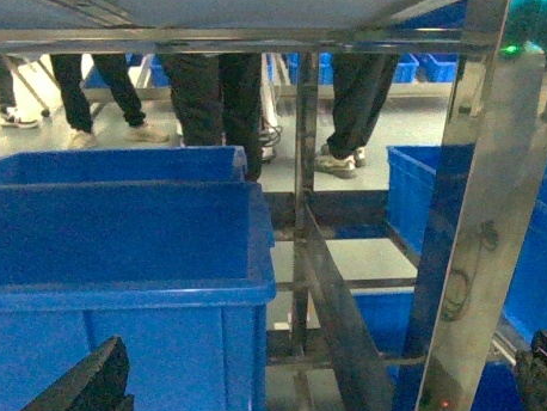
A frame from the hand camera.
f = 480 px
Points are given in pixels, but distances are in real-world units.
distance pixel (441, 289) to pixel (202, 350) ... 0.19m
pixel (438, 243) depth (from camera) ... 0.25m
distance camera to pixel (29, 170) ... 1.00m
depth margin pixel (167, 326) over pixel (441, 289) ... 0.10m
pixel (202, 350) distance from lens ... 0.36m
